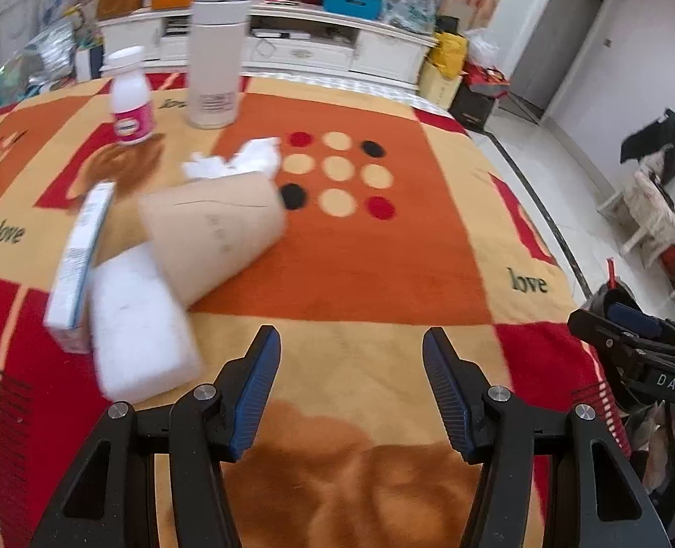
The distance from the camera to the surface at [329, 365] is 18.6 cm.
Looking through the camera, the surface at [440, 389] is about 9.4 cm away.
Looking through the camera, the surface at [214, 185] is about 18.1 cm away.
